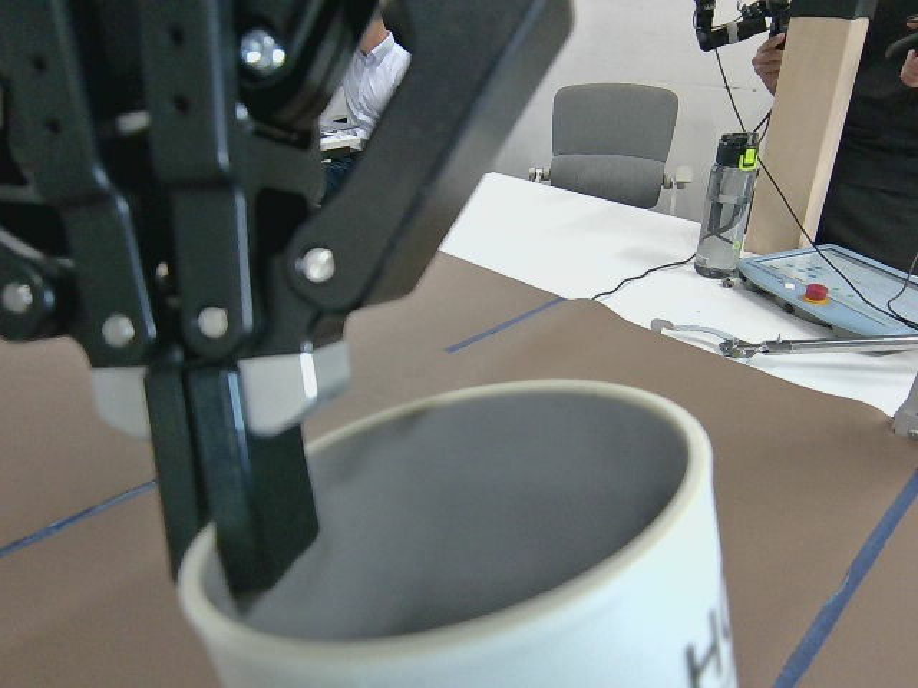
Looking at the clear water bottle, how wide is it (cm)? 6.9
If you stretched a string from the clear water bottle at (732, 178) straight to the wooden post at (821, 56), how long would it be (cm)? 24.6
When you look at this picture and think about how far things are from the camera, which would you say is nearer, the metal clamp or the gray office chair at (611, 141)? metal clamp
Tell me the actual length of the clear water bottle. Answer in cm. 22.9
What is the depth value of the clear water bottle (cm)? 104.1
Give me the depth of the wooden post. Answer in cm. 105.1
